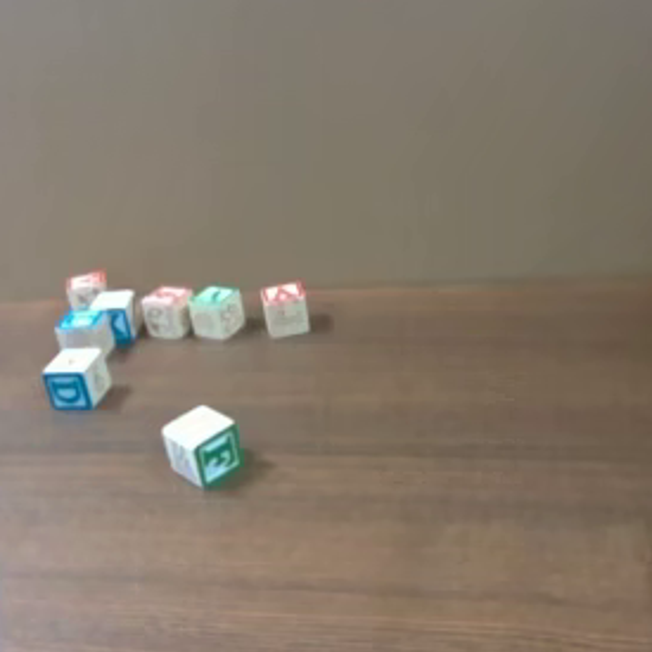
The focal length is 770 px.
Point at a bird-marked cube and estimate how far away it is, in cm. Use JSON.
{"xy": [79, 368], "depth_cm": 50.5}
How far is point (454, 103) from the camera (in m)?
0.583
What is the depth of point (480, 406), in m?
0.473
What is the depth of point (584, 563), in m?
0.349
